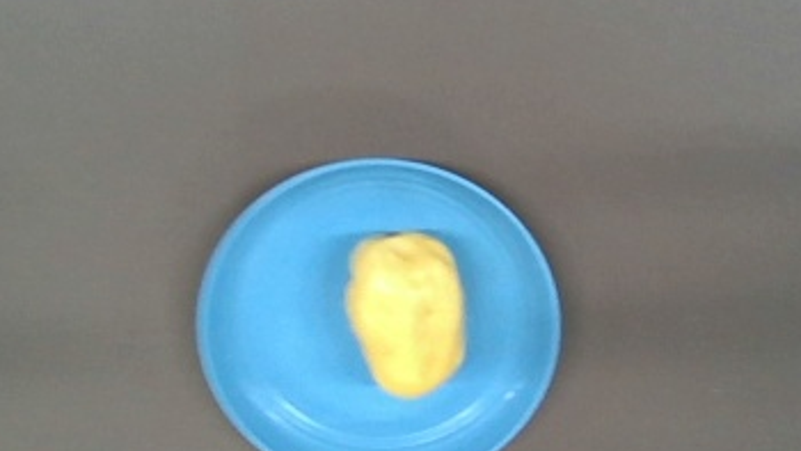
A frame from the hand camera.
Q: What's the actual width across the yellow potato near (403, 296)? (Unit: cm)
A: 5.9 centimetres
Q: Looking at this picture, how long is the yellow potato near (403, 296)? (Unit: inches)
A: 3.4 inches
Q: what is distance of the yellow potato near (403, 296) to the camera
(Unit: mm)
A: 446 millimetres
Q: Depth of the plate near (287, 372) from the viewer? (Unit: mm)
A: 510 millimetres
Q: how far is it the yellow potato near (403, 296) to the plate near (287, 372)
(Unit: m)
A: 0.104 metres
